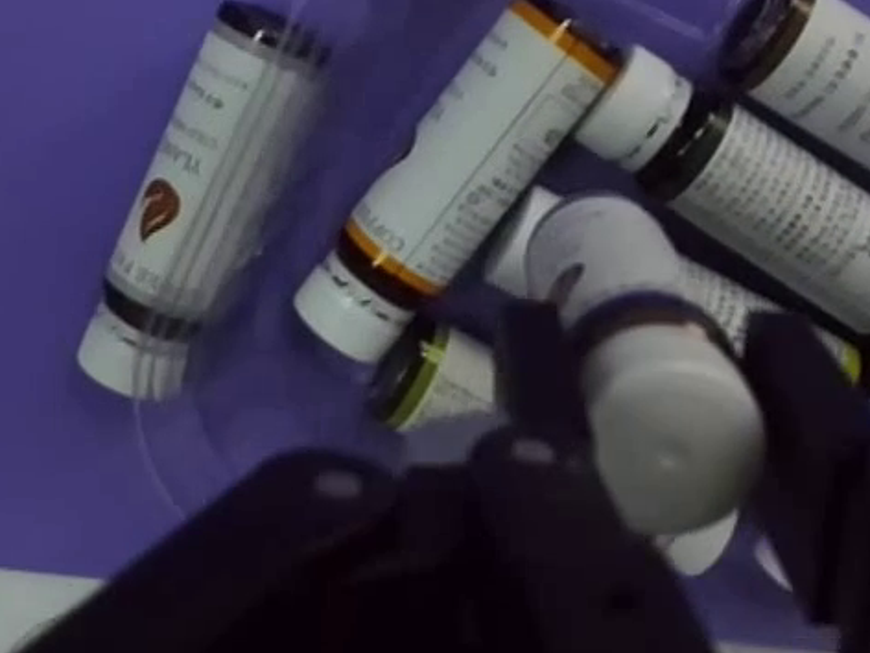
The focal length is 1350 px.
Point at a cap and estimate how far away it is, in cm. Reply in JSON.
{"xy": [675, 417], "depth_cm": 15.5}
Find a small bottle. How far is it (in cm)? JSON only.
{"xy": [520, 94], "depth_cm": 25.1}
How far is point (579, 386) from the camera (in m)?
0.158
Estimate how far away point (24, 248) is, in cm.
28.4
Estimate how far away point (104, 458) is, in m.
0.297
